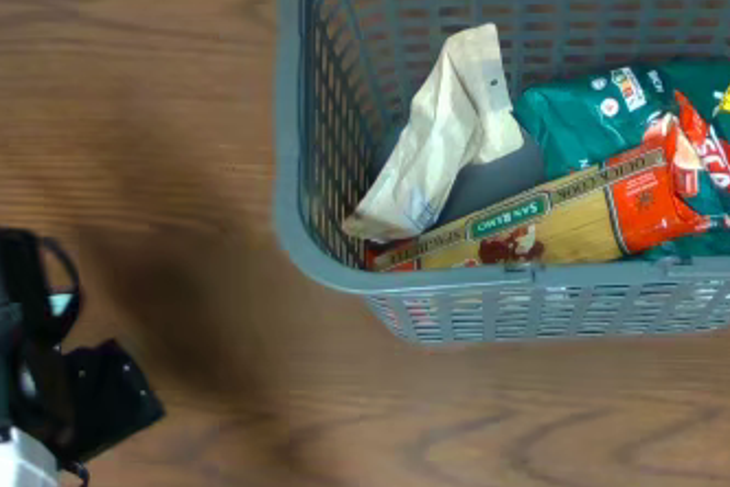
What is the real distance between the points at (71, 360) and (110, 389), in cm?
3.1
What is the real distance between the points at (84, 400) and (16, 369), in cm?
18.1
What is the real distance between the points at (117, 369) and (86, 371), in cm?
2.8
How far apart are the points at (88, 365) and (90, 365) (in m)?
0.001
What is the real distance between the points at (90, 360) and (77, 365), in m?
0.008
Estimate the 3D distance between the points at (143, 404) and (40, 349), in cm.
18.5
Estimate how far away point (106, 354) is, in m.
0.693
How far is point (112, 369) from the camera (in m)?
0.691
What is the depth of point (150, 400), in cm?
68.8
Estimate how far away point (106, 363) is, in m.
0.691
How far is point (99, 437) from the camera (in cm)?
65.4
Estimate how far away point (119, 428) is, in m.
0.659
